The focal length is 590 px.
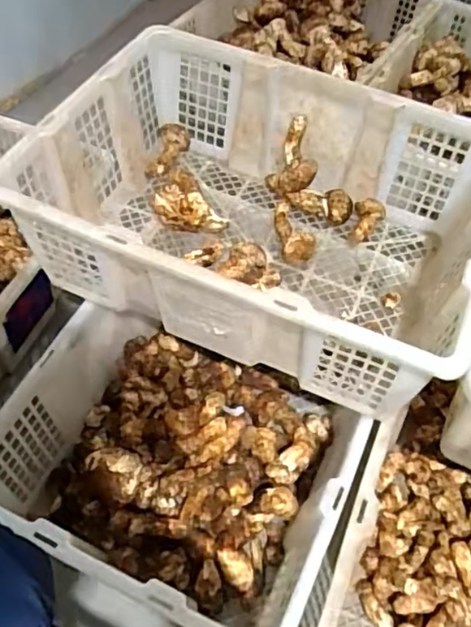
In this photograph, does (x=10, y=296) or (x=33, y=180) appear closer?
(x=33, y=180)

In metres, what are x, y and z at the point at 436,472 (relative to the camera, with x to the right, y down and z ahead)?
(0.259, 0.205, 0.764)

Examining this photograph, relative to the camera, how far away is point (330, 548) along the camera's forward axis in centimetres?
59.6

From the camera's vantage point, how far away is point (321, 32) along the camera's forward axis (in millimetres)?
1146

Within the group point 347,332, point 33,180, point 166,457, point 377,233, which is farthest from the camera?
point 377,233

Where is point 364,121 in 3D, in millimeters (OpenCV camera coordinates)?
(163, -244, 728)

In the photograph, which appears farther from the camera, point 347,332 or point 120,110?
point 120,110

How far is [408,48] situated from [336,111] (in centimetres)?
46.9

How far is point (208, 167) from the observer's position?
2.798 feet

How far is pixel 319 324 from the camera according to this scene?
0.509 m

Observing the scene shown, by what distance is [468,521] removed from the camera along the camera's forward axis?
71.7 cm

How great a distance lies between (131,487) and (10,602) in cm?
48.9

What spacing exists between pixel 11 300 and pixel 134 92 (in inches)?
12.24

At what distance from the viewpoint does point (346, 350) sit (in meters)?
0.544

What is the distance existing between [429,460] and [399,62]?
2.455 ft

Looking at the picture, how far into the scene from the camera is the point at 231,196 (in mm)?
826

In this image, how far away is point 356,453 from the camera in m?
0.621

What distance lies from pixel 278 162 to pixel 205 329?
0.320 metres

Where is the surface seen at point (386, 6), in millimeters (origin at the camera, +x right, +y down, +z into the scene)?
(330, -673, 1238)

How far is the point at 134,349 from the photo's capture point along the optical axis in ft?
2.709

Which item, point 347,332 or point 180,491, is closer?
point 347,332

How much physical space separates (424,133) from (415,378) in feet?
1.100

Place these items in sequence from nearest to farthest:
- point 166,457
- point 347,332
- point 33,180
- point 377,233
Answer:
1. point 347,332
2. point 33,180
3. point 166,457
4. point 377,233
